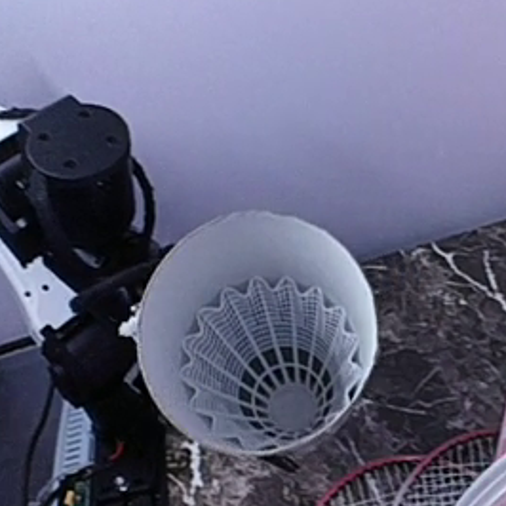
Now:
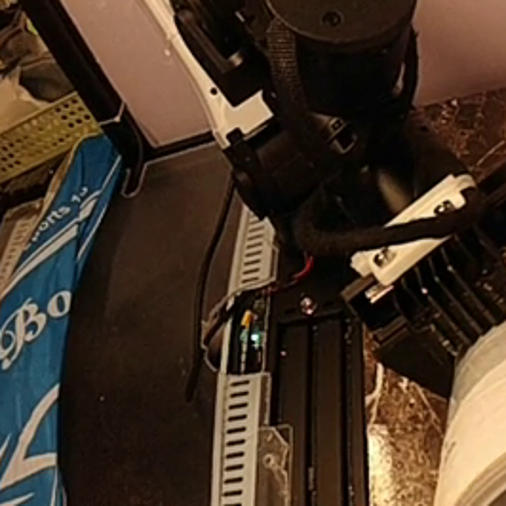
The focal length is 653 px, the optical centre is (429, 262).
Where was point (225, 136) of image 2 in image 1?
[40, 333]
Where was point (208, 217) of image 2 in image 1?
[33, 412]
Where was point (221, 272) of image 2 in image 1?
[46, 459]
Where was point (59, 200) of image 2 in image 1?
out of view
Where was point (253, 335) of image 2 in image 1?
out of view
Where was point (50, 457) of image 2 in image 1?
out of view
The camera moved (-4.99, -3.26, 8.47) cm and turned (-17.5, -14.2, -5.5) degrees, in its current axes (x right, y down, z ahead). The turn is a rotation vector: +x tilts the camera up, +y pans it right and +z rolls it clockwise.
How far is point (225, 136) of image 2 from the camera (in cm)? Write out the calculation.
In image 1: (40, 333)
Lens distortion: too large to triangulate
Depth by eye ≈ 47.6 cm
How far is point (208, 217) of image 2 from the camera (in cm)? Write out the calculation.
In image 1: (33, 412)
Lens distortion: too large to triangulate
Depth by eye ≈ 66.8 cm
